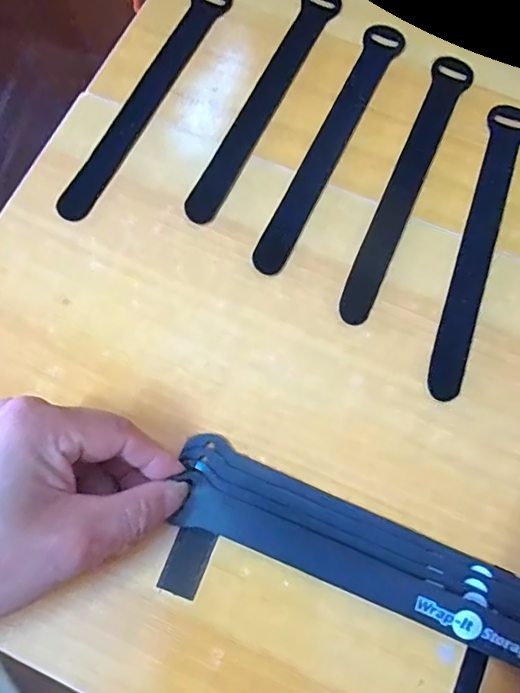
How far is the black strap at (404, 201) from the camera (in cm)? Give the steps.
Edge pixels: (458, 60), (344, 319)
Real span ≈ 17.2 cm
Apparent span = √((458 - 344)² + (319 - 60)²) = 283 px
Focal length ≈ 550 px
Distance from the camera = focal length · real span / apparent span = 550 · 17.2 / 283 = 33.4 cm
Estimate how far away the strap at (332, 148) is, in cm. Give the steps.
Edge pixels: (390, 28), (257, 270)
Real span ≈ 17.1 cm
Apparent span = √((390 - 257)² + (270 - 28)²) = 276 px
Distance from the camera = focal length · real span / apparent span = 550 · 17.1 / 276 = 34.1 cm
